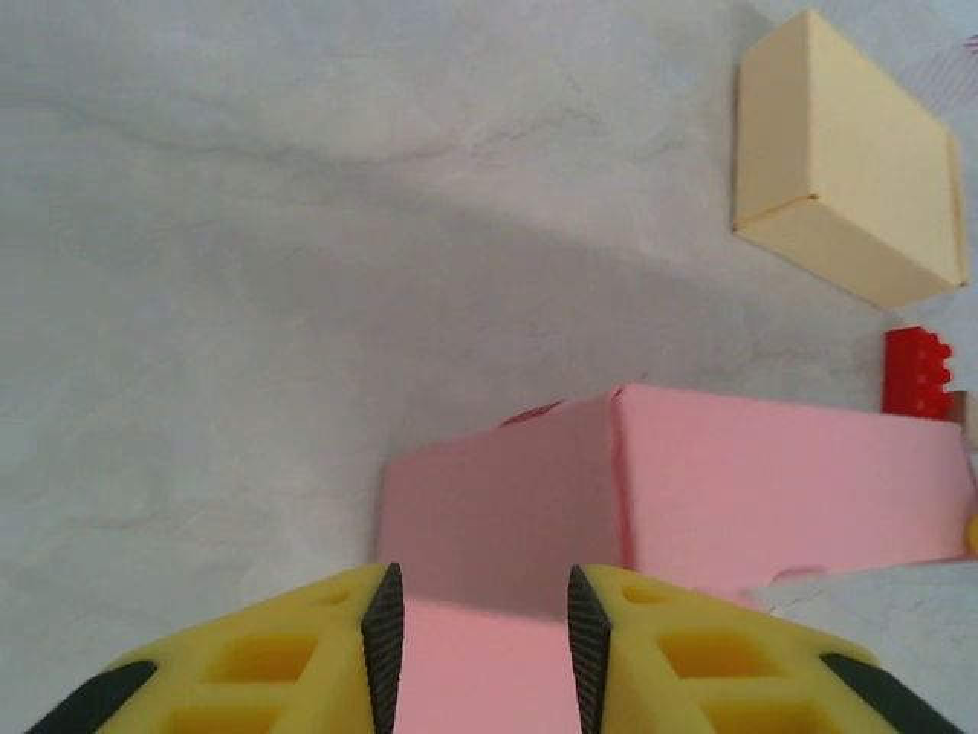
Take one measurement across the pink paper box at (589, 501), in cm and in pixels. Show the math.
Actual span ≈ 18.2 cm
Edges: (379, 530), (967, 451)
Apparent span = sqrt((967 - 379)^2 + (530 - 451)^2) = 593 px
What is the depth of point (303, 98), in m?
0.195
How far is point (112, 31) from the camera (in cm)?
16.8
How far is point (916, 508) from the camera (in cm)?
16.1
